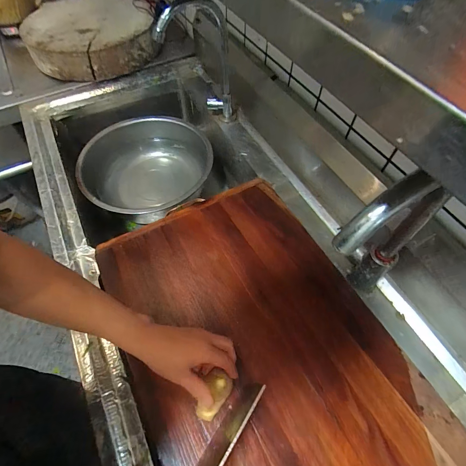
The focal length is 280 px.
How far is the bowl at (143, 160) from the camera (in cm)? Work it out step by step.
Edges: (75, 165), (212, 165)
Physical span ≈ 40.0 cm
Span in the image = 212 - 75 = 137 px
Distance from the camera = focal length * physical span / span in the image = 280 * 40.0 / 137 = 81.8 cm
